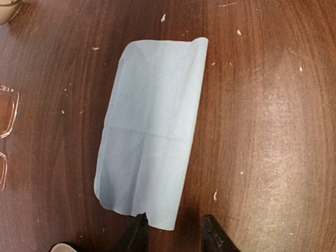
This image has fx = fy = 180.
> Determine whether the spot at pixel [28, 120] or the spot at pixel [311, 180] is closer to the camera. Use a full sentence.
Of the spot at pixel [28, 120] and the spot at pixel [311, 180], the one in front from the camera's view is the spot at pixel [311, 180].
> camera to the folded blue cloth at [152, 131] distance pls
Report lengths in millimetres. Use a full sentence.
The camera sees the folded blue cloth at [152, 131] at a depth of 122 millimetres.
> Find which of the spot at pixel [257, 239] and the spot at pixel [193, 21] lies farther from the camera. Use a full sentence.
From the camera's viewpoint, the farther of the spot at pixel [257, 239] and the spot at pixel [193, 21] is the spot at pixel [193, 21].
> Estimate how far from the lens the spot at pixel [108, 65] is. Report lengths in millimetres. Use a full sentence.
Relative to the camera, the spot at pixel [108, 65] sits at a depth of 138 millimetres.
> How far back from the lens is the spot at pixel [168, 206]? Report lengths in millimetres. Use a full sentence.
From the lens, the spot at pixel [168, 206] is about 114 millimetres away.
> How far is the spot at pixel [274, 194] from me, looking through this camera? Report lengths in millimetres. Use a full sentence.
The spot at pixel [274, 194] is at a depth of 100 millimetres.
